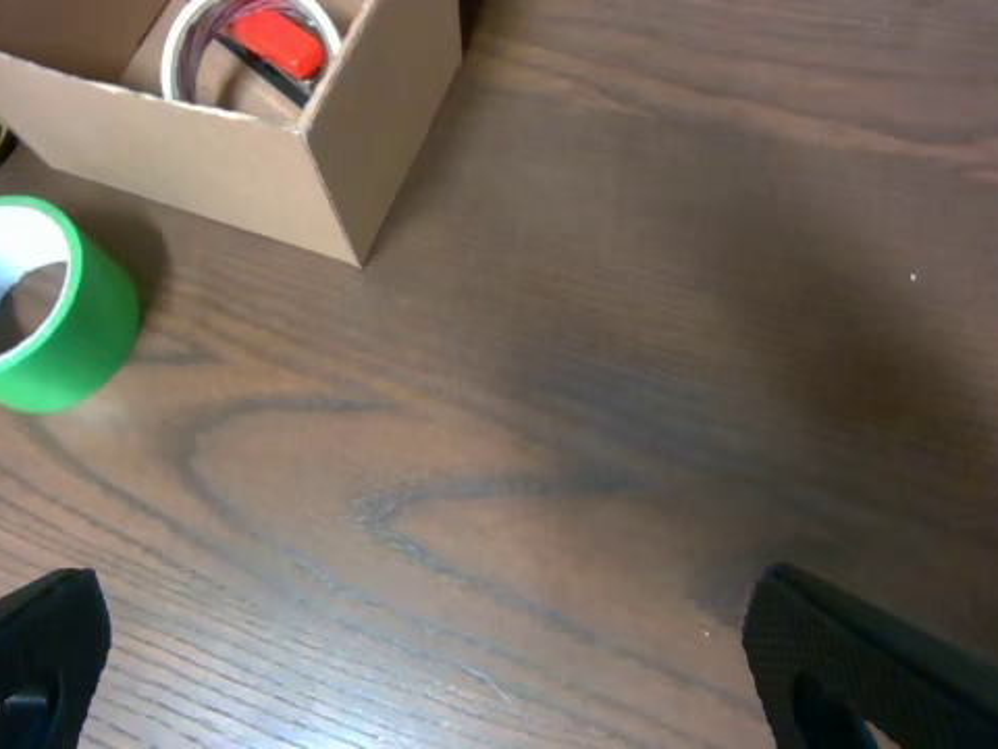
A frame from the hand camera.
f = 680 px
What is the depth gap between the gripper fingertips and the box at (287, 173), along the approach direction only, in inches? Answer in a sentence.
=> The fingertips would draw level with the box at (287, 173) after a forward move of 7.7 in.
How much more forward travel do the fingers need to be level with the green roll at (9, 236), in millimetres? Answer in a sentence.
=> Ignoring sideways offset, the green roll at (9, 236) is ahead of the fingertips along the approach axis by 241 mm.
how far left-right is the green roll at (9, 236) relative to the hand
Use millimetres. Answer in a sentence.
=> To line the gripper up with the green roll at (9, 236), it needs to move 197 mm to the left.
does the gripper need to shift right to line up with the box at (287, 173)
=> No.
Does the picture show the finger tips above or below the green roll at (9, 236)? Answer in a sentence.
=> The finger tips appear below the green roll at (9, 236) in the picture.
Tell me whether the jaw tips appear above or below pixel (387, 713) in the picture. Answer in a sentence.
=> The jaw tips appear above pixel (387, 713) in the picture.
